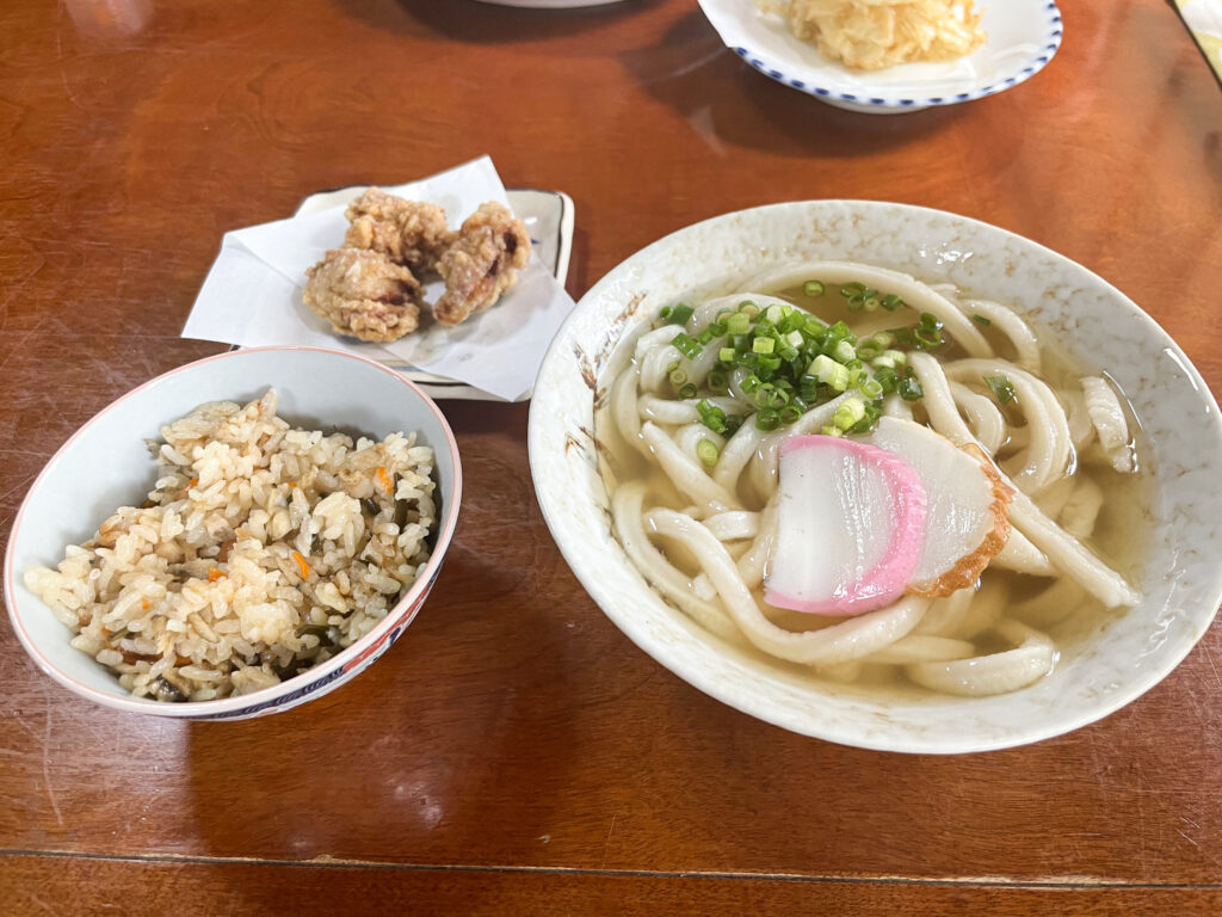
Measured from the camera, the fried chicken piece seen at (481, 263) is 34.6 cm away.
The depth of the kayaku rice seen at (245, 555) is 25.9 cm.
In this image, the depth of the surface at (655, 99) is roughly 43.9 cm.
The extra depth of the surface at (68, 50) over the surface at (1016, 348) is 16.6 cm.
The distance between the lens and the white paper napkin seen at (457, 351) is 34.3 cm.
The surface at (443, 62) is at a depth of 45.9 cm.
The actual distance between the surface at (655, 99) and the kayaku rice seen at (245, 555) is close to 27.7 cm.
